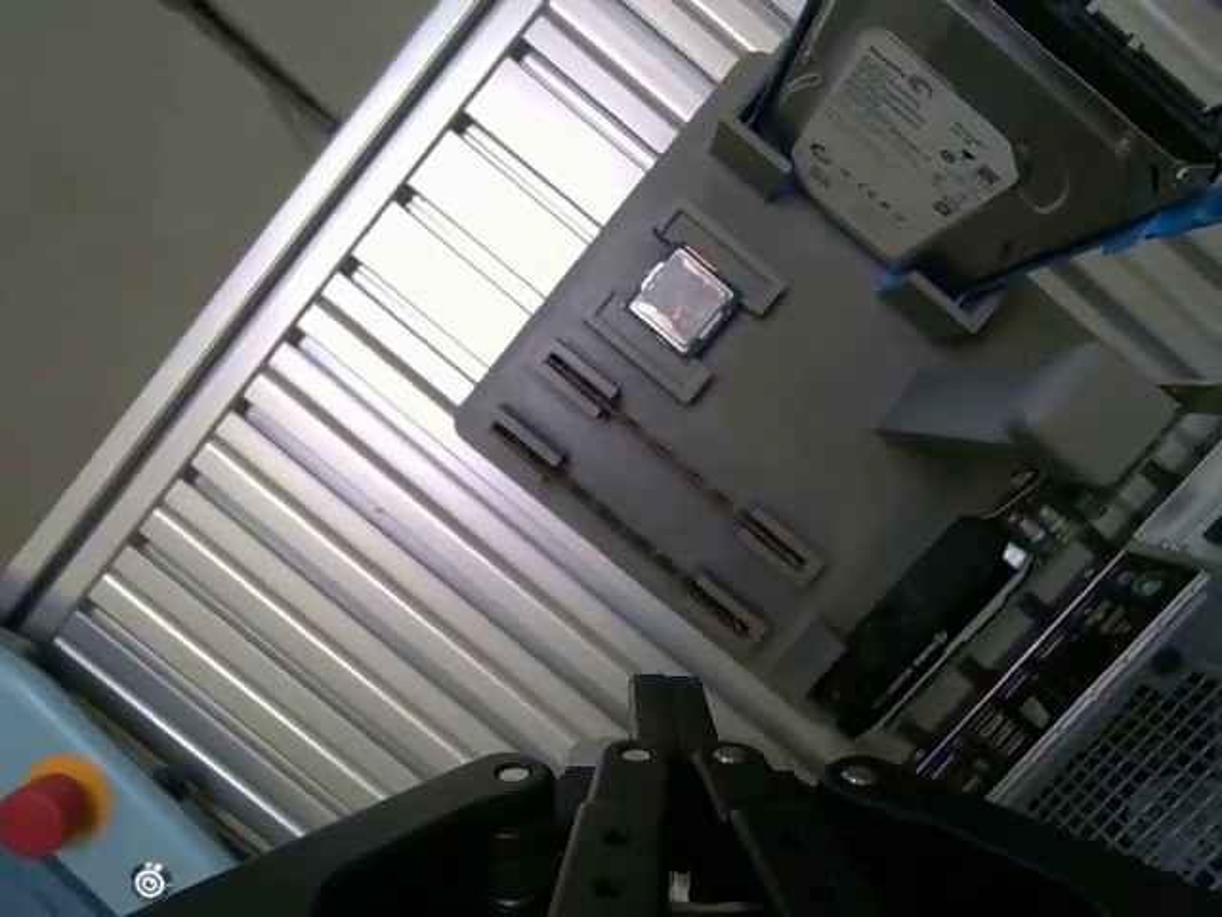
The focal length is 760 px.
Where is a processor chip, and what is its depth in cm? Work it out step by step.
Position in the image: (684, 300)
Edges: (650, 272), (714, 328)
Apparent size = sqrt((714 - 650)**2 + (328 - 272)**2) = 85 px
Real size ~ 3.5 cm
Depth = focal length * real size / apparent size = 760 * 3.5 / 85 = 31.3 cm
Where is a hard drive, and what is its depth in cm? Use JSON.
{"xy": [974, 134], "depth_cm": 20.4}
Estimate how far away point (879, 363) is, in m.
0.32
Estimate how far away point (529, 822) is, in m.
0.10
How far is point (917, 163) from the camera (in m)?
0.23
